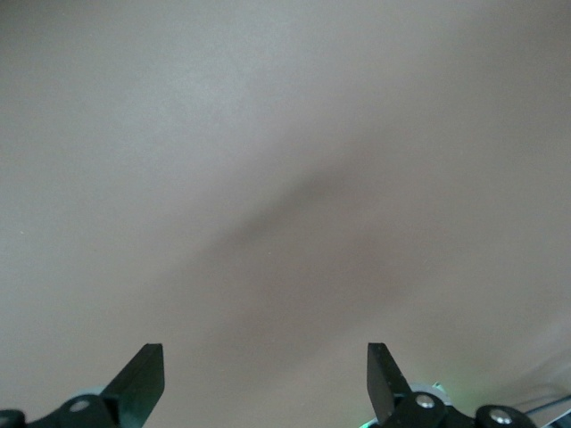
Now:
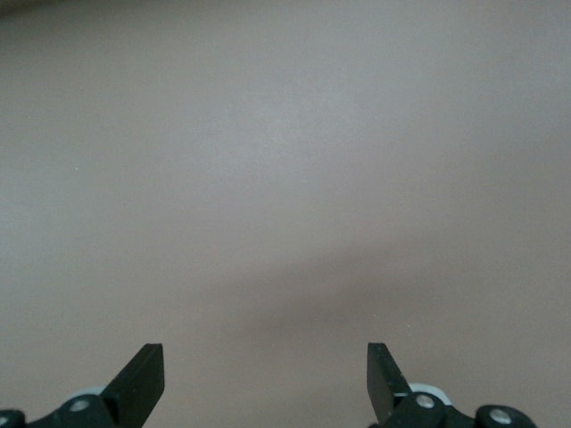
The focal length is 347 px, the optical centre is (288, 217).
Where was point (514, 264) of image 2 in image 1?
[513, 170]
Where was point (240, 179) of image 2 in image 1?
[214, 182]
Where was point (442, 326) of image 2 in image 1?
[459, 252]
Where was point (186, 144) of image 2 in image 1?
[140, 165]
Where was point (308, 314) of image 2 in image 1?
[329, 288]
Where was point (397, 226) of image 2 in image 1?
[391, 174]
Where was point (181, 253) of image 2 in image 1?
[182, 278]
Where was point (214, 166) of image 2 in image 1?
[180, 178]
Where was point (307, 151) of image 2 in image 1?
[274, 127]
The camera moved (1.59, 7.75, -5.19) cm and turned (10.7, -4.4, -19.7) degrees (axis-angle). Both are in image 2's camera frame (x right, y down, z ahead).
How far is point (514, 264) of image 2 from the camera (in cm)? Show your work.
Match in image 1: (513, 170)
Lens distortion: small
With the camera's turn undone = (513, 170) rotated by (-10.7, 4.4, 19.7) degrees = (547, 322)
Disparity in y = 322 - 264 = 58 px
Pixels from centre = 322 - 217 = 105 px
Depth = (focal length × move down - pixels from centre × move ahead) / disparity = (347 × 7.75 - 105 × (-5.19)) / 58 = (2689.25 - (-544.95)) / 58 = 3234.2 / 58 = 55.8 cm
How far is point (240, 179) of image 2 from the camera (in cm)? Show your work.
Match in image 1: (214, 182)
Lens distortion: small
With the camera's turn undone = (214, 182) rotated by (-10.7, 4.4, 19.7) degrees = (246, 228)
Disparity in y = 228 - 179 = 49 px
Pixels from centre = 228 - 217 = 11 px
Depth = (focal length × move down - pixels from centre × move ahead) / disparity = (347 × 7.75 - 11 × (-5.19)) / 49 = (2689.25 - (-57.09)) / 49 = 2746.34 / 49 = 56.0 cm
